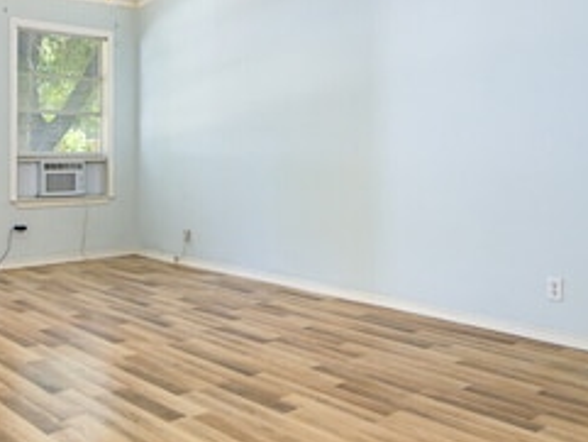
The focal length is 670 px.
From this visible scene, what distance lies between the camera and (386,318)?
4484 millimetres

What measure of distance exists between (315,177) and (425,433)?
9.00ft

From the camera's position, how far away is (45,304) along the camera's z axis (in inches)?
193

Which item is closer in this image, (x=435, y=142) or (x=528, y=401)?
(x=528, y=401)

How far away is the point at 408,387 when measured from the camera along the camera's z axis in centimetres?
326

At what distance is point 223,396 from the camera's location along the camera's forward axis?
123 inches

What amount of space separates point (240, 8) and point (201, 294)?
98.5 inches

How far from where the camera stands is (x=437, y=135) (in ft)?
14.2

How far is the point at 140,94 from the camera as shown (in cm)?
700

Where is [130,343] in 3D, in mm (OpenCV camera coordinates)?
(-958, 681, 3955)

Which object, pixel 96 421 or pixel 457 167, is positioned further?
pixel 457 167

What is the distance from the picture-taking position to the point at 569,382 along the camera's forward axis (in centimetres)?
332

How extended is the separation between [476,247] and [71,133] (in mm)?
4353

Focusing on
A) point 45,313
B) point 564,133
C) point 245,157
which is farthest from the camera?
point 245,157

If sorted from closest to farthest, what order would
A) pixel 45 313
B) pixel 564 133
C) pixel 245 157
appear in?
pixel 564 133, pixel 45 313, pixel 245 157

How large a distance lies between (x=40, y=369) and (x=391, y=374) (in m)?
1.77

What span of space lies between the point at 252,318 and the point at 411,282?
1088 mm

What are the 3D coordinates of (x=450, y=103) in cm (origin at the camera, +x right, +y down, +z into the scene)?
(99, -77, 424)

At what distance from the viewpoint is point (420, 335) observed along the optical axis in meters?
4.09

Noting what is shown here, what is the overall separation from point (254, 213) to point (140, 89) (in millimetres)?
2242

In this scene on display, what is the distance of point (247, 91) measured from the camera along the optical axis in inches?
226

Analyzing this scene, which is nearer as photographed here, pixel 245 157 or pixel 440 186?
pixel 440 186

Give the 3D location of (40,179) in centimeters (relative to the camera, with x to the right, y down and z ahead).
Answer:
(-251, -43, 643)
